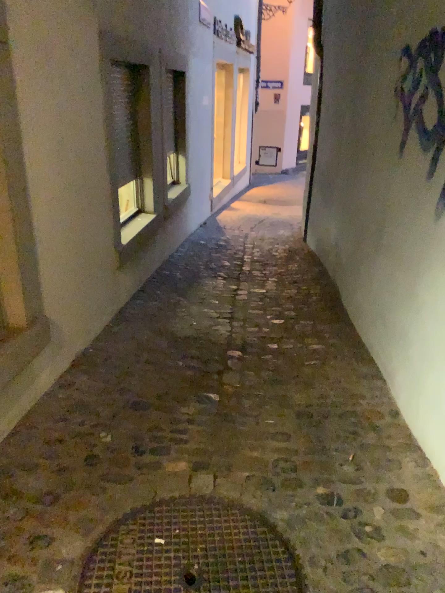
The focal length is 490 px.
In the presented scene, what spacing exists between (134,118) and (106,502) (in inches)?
115

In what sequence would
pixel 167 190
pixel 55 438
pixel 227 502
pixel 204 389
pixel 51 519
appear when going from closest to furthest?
1. pixel 51 519
2. pixel 227 502
3. pixel 55 438
4. pixel 204 389
5. pixel 167 190

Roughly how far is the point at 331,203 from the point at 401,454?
292 centimetres

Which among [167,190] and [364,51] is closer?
[364,51]

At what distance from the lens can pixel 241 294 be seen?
13.0 feet

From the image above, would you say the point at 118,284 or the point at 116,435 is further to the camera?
the point at 118,284

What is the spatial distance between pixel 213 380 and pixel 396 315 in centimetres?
102

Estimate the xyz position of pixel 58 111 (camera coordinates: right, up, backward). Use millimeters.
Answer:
(-781, 854, -2340)

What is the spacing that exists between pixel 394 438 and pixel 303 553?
77 cm

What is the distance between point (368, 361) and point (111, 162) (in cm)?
205

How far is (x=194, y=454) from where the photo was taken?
2.08 m

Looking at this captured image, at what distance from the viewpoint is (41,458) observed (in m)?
1.97

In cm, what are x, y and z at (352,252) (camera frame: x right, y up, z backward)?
(96, 27, -358)

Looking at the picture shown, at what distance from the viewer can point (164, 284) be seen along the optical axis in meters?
4.10

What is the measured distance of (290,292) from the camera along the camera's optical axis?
4023 mm

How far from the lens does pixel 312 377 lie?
2.69 m

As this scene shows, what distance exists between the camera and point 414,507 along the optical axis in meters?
1.79

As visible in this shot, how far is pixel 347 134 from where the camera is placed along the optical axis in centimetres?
404

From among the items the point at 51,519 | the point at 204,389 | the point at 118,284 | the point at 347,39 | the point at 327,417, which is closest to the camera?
the point at 51,519

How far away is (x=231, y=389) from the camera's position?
8.44 feet

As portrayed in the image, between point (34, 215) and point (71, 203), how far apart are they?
0.41 m

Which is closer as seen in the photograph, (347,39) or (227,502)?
(227,502)

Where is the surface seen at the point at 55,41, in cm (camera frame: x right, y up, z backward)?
(-77, 115, -228)
